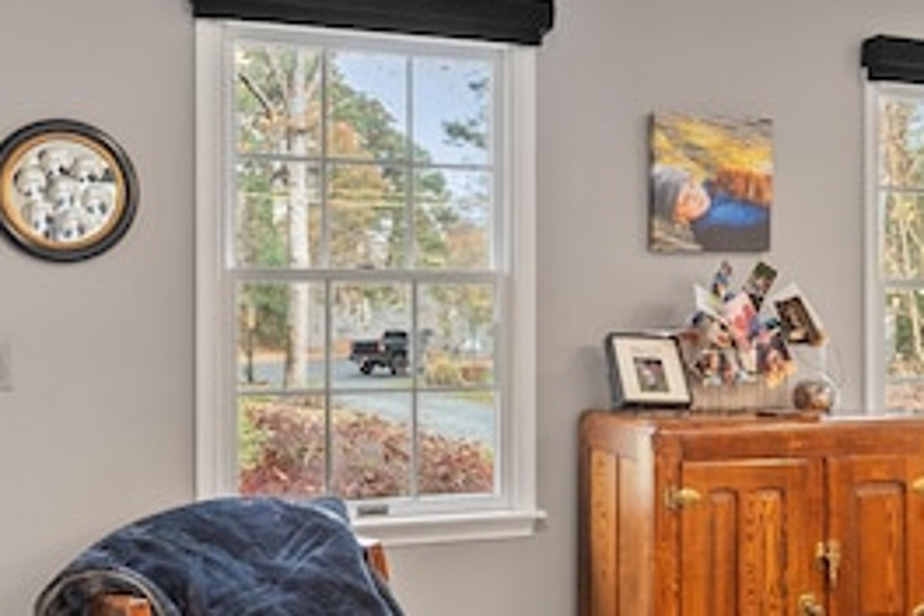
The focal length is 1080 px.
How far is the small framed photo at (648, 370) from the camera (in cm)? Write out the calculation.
Edge pixels: (610, 372), (687, 372)
True span ≈ 23.6 cm
Span in the image = 687 - 610 = 77 px
Depth = focal length · true span / span in the image = 1080 · 23.6 / 77 = 331.0 cm
